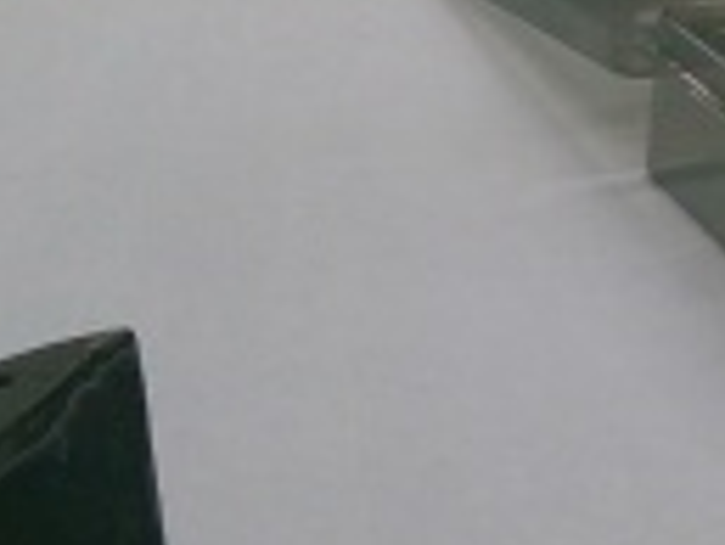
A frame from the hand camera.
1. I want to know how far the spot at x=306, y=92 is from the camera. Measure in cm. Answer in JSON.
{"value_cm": 32.7}
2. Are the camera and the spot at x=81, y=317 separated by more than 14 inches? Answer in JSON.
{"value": false}
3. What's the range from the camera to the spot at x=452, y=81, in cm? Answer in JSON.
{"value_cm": 33.2}
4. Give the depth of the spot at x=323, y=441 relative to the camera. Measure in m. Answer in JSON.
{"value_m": 0.217}
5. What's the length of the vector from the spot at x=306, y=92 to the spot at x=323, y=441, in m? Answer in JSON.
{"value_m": 0.134}
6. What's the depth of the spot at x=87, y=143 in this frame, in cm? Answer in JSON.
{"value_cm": 30.4}
